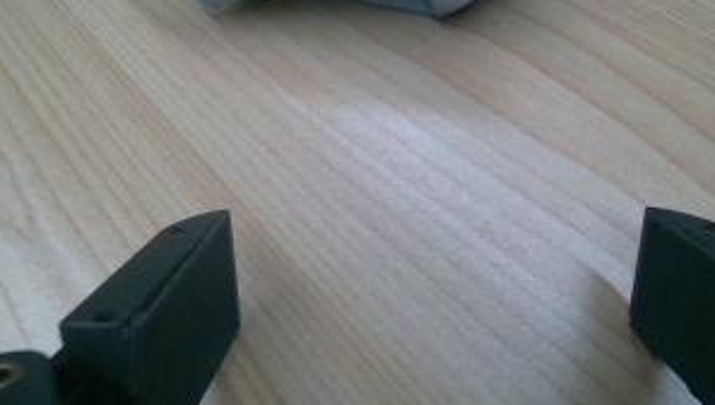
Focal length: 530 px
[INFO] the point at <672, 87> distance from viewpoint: 12.4 cm
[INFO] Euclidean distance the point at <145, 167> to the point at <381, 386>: 7.1 cm
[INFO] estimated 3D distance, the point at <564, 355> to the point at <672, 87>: 7.5 cm
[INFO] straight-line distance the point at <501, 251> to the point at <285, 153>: 5.3 cm
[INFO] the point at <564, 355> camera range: 9.5 cm
